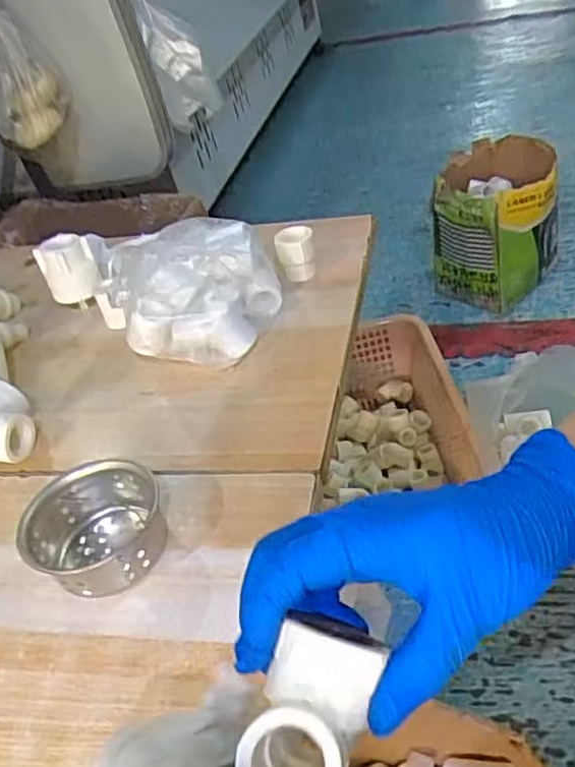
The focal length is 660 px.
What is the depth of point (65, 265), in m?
0.576
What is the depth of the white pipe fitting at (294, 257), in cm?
58.0
